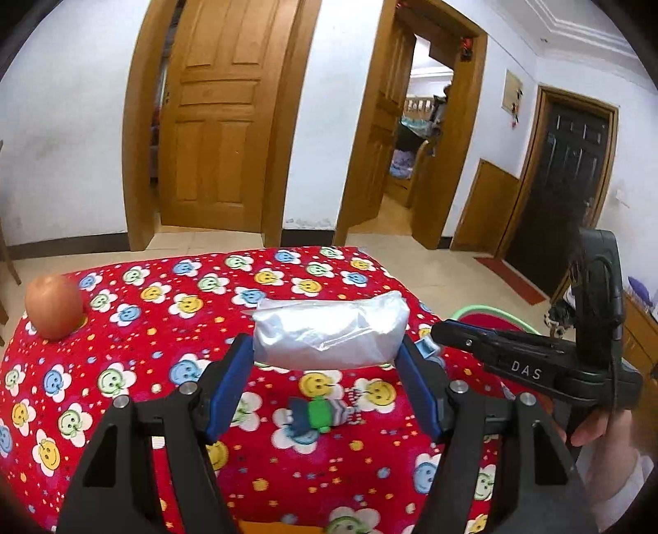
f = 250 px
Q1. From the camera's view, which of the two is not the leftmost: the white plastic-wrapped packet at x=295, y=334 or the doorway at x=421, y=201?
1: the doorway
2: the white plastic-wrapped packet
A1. 1: the doorway

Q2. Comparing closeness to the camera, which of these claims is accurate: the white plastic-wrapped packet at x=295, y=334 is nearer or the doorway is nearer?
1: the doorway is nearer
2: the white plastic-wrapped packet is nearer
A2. 2: the white plastic-wrapped packet is nearer

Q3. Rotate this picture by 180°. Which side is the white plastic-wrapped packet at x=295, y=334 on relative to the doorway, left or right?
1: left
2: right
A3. 2: right

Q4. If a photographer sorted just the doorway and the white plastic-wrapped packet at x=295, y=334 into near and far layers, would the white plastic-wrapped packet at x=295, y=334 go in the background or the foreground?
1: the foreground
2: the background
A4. 1: the foreground

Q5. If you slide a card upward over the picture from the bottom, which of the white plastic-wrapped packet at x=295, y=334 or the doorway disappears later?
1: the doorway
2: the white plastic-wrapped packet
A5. 1: the doorway

